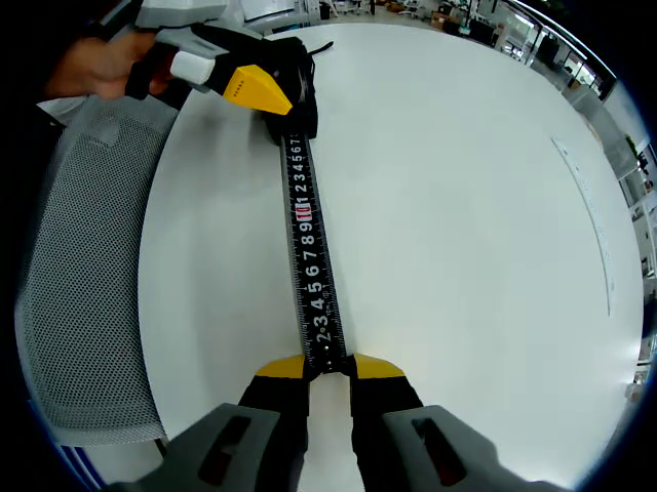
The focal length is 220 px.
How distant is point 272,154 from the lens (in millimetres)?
173

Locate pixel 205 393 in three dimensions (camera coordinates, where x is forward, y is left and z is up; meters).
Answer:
(0.123, 0.099, -0.110)

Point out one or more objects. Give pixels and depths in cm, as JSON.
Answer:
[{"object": "blade", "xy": [306, 227], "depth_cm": 13.1}, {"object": "case", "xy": [288, 77], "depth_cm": 11.5}]

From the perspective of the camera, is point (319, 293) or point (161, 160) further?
point (161, 160)

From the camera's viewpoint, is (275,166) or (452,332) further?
(275,166)

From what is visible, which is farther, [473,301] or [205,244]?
[205,244]

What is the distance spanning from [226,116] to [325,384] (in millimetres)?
287

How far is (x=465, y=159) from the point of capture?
0.532 feet

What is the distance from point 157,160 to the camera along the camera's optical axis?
0.207 m

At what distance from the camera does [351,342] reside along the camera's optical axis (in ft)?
0.427

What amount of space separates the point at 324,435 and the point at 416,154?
23.3cm

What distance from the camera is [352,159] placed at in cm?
16.5

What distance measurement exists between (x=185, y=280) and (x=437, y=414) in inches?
7.32

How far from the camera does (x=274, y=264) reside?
146 mm

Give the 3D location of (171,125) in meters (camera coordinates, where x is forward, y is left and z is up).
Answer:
(0.220, 0.244, 0.196)

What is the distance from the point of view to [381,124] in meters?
0.176

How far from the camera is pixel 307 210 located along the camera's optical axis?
13.5 centimetres

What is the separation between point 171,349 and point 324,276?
147 mm
